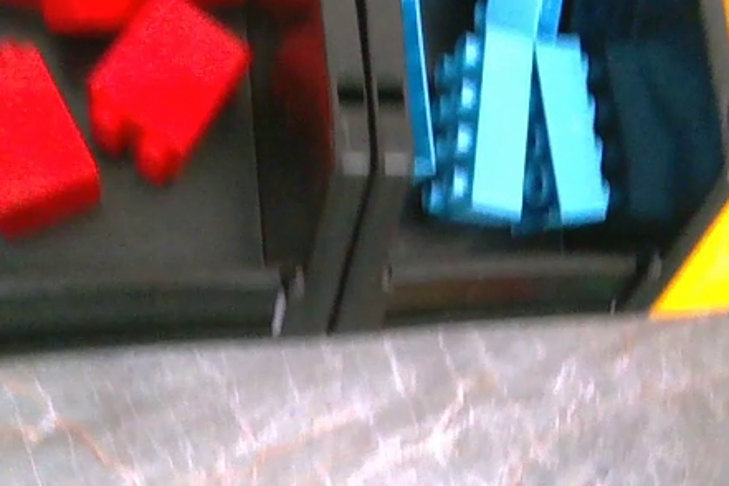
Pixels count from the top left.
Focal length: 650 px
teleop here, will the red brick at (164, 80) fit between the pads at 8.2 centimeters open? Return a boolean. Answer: true
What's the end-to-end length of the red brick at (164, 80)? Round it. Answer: approx. 5 centimeters
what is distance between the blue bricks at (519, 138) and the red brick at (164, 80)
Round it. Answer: approx. 12 centimeters
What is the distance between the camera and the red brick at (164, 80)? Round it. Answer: approx. 19 centimeters
